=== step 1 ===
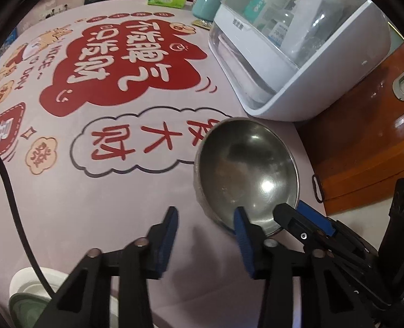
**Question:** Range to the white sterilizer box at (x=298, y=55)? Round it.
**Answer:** 13 cm

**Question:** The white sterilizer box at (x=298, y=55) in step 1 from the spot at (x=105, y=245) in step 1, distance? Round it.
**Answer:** 28 cm

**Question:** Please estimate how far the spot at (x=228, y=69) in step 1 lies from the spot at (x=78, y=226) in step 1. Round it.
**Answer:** 31 cm

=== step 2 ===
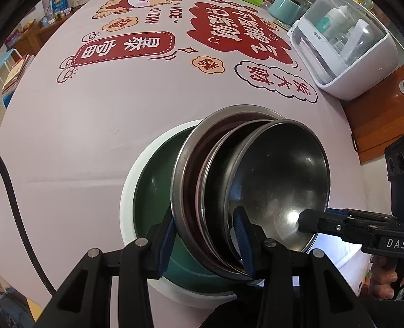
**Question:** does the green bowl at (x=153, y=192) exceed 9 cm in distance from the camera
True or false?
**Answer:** true

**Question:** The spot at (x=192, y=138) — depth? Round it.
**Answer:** 11 cm

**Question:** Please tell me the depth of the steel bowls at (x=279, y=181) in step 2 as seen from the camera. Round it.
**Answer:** 14 cm

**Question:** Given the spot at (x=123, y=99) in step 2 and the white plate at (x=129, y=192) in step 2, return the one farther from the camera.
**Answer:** the spot at (x=123, y=99) in step 2

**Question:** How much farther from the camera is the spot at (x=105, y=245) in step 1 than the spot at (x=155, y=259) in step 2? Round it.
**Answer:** 6 cm

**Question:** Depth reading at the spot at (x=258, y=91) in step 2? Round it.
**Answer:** 26 cm

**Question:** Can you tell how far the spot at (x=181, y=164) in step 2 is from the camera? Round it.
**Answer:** 11 cm

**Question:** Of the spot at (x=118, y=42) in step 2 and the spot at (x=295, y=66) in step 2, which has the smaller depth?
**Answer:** the spot at (x=118, y=42) in step 2

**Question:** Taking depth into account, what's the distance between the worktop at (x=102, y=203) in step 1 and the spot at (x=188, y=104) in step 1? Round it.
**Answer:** 16 cm

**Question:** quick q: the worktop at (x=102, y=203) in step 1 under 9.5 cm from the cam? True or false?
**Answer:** false

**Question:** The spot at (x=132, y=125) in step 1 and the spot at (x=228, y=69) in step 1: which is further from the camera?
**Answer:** the spot at (x=228, y=69) in step 1

